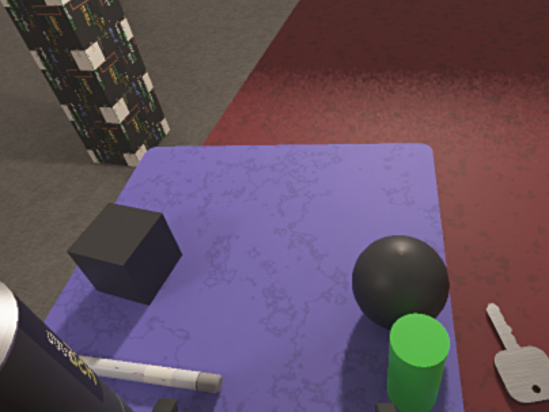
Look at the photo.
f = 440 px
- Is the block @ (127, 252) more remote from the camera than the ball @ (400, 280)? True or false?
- True.
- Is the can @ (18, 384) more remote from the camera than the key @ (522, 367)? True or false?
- False.
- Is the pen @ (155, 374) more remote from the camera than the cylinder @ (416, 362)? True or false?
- True.
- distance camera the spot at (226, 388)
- 9.1 in.
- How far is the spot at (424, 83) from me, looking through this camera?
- 16.1 in.
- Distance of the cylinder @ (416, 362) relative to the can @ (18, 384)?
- 5.3 in.
